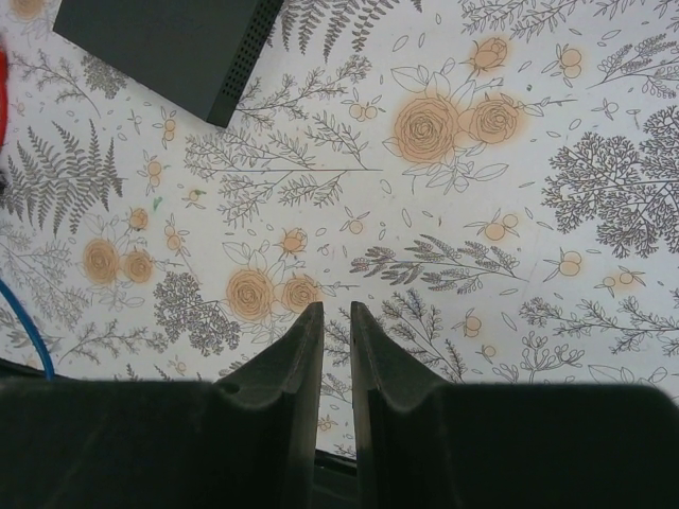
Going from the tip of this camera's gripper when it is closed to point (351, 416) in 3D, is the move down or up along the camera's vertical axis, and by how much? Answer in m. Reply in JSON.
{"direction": "down", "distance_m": 0.094}

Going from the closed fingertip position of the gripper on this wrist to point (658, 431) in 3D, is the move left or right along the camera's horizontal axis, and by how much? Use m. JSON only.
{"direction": "right", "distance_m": 0.026}

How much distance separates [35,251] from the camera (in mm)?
380

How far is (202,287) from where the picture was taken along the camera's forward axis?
1.074ft

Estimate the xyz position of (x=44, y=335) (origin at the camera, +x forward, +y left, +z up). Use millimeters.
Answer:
(388, 278, -72)

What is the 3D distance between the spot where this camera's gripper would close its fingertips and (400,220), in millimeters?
139

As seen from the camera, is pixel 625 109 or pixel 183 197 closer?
pixel 625 109

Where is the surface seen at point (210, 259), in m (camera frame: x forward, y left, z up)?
(0.322, 0.100, 0.000)

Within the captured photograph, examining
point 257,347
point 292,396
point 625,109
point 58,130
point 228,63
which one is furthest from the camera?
point 58,130

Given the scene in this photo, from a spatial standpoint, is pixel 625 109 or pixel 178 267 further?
pixel 178 267

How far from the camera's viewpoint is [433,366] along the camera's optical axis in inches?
10.90

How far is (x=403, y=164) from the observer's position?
271 millimetres

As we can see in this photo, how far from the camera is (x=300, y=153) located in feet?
0.95

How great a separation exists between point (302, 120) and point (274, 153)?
0.03 metres

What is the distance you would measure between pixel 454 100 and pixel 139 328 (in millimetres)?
302

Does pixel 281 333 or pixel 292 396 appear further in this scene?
pixel 281 333

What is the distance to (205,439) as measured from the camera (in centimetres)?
3.5

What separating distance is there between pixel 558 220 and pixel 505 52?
4.12 inches

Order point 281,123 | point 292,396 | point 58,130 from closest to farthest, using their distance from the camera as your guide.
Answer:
1. point 292,396
2. point 281,123
3. point 58,130

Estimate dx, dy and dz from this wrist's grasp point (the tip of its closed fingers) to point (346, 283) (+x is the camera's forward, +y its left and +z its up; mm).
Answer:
(141, -6, 2)

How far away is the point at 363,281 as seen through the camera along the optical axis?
28.6 centimetres

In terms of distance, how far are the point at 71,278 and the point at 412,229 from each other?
305 mm

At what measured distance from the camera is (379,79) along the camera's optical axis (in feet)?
0.89

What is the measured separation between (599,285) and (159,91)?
0.32 metres

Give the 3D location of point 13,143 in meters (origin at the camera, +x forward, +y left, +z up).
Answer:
(0.376, 0.298, 0.105)

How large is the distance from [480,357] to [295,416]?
22.6cm

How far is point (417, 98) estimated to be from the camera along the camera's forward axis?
26.4cm
